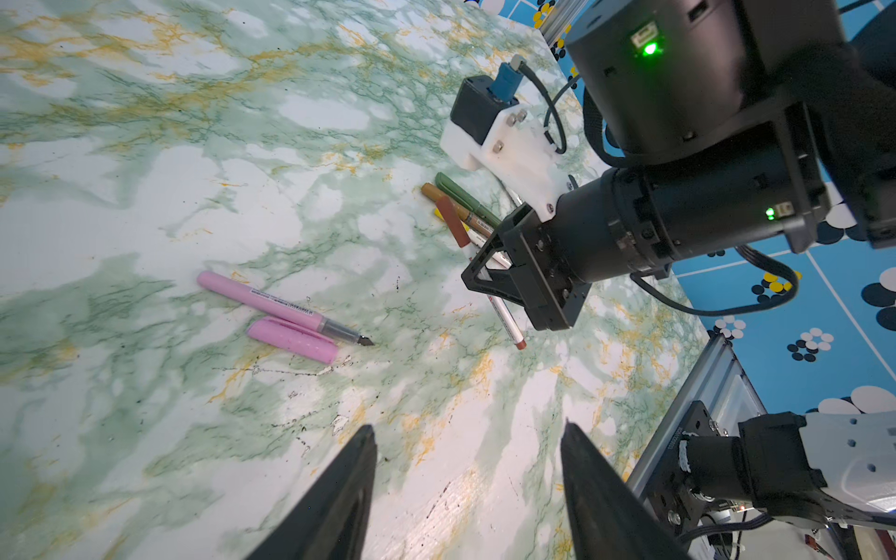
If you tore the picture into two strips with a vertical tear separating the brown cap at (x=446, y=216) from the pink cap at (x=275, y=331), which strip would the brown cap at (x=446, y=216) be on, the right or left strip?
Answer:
right
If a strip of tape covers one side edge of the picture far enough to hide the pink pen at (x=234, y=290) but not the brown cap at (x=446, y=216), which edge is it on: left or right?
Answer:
left
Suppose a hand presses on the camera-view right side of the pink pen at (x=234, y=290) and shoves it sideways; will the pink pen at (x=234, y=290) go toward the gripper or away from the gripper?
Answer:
away from the gripper
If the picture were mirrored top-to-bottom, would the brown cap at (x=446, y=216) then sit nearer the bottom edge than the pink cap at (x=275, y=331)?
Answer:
yes
